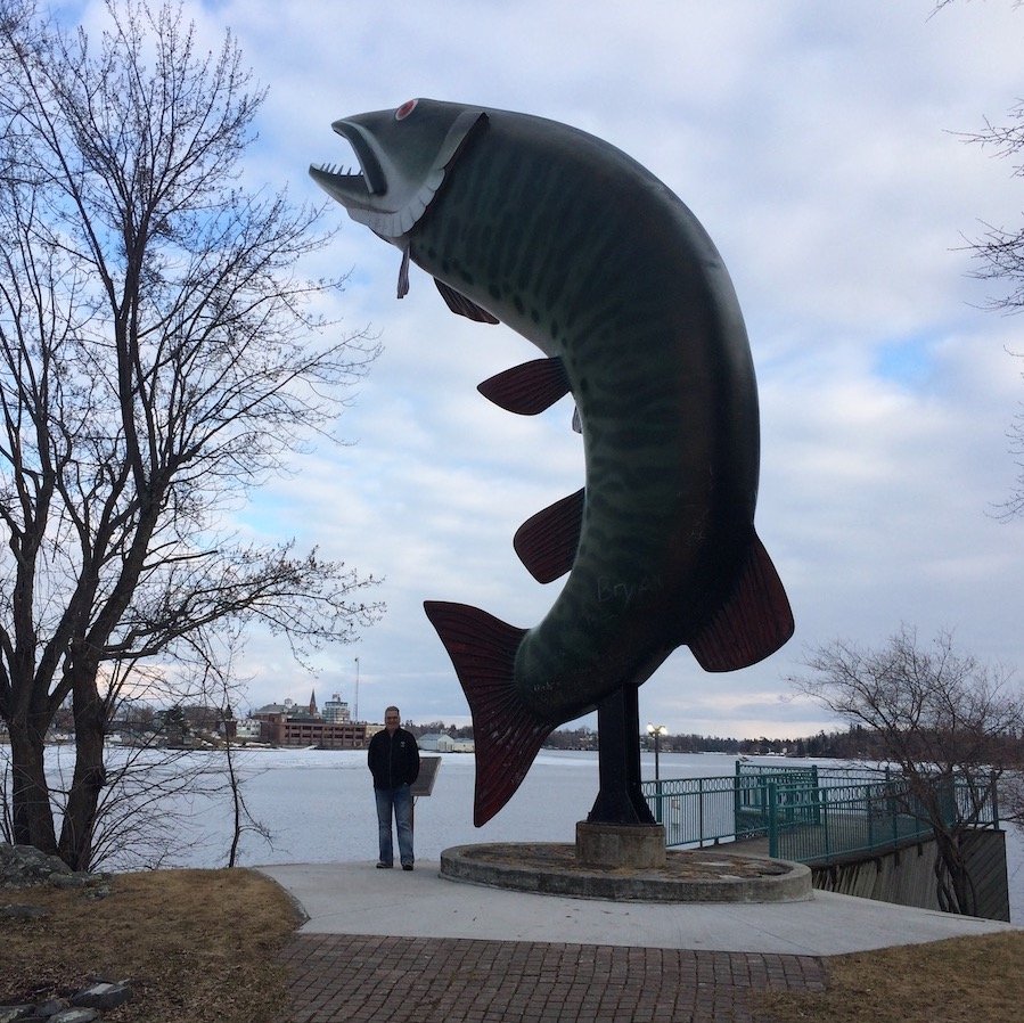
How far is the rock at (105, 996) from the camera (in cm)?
461.7
